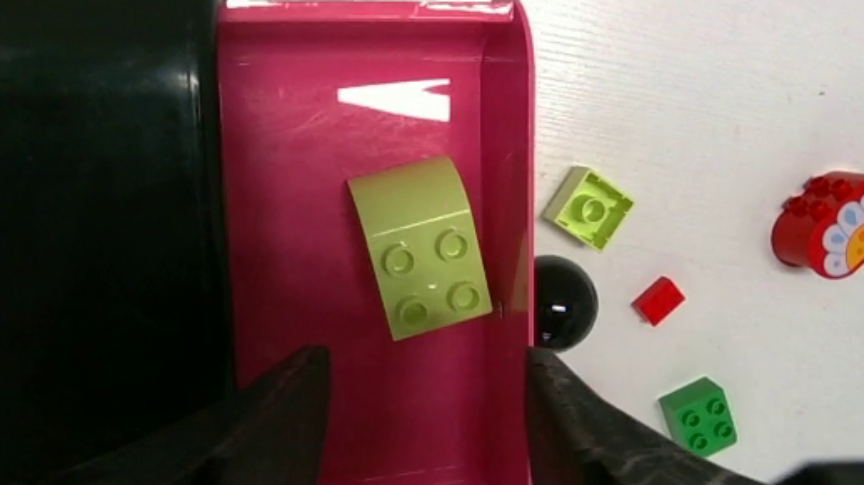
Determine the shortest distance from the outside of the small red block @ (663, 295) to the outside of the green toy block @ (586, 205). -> 1.6 inches.
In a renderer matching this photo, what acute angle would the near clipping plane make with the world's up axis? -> 77°.
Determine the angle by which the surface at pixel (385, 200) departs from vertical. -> 49°.
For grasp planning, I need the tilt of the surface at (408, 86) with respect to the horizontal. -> 4°.
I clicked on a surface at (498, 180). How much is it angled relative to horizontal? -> 79°.
